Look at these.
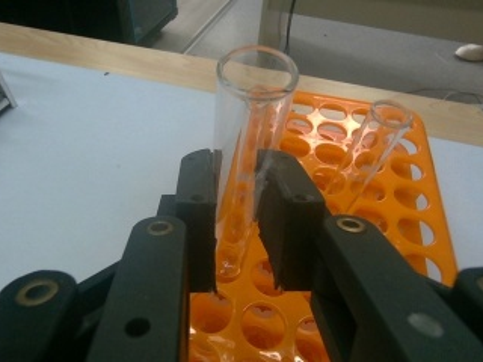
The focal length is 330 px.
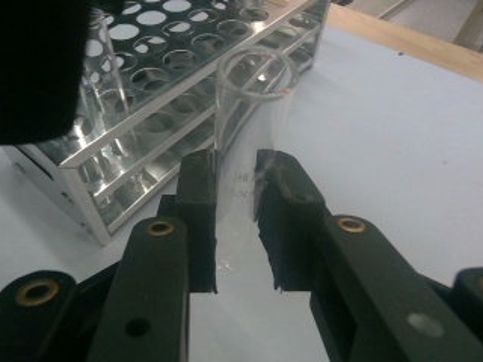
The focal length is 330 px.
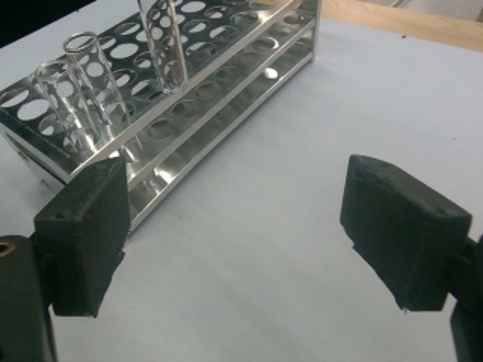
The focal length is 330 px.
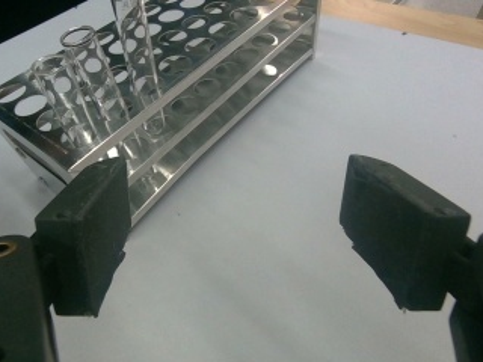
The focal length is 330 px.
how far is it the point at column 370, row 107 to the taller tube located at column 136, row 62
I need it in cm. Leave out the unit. 18.4
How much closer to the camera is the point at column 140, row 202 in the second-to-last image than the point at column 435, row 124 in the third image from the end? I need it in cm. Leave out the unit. 6.9
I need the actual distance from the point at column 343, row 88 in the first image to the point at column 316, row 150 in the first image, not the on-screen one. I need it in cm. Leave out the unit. 20.6
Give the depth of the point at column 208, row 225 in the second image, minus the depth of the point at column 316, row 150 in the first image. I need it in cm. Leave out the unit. -13.6
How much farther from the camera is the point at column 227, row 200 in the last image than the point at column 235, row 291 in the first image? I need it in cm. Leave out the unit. 7.2
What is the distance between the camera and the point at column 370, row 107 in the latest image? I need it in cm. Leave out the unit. 26.6
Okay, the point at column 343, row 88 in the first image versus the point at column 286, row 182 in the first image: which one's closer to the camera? point at column 286, row 182 in the first image
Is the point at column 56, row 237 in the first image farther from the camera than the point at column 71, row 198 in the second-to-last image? Yes
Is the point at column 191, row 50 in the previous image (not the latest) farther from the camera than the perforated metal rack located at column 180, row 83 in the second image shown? Yes
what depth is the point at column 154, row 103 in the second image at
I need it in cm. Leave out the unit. 15.6
